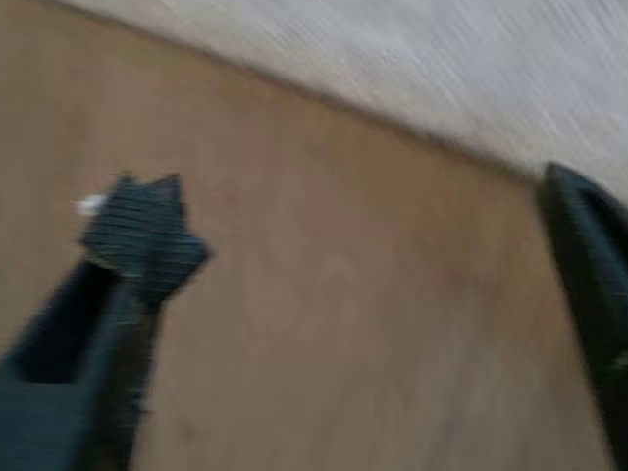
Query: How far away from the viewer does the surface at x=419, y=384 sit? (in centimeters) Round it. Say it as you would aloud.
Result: Forty-three centimetres.
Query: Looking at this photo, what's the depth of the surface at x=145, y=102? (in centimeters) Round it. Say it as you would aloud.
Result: Forty centimetres.
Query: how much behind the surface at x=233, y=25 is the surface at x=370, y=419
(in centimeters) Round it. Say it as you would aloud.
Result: Nine centimetres.
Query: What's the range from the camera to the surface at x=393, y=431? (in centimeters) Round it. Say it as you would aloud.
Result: Forty-five centimetres.
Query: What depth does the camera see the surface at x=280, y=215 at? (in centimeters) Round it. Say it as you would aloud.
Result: Forty centimetres.
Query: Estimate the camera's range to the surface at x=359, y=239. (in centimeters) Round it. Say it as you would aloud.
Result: Forty centimetres.
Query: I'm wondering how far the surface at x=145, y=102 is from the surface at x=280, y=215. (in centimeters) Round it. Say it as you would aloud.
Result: Eleven centimetres.
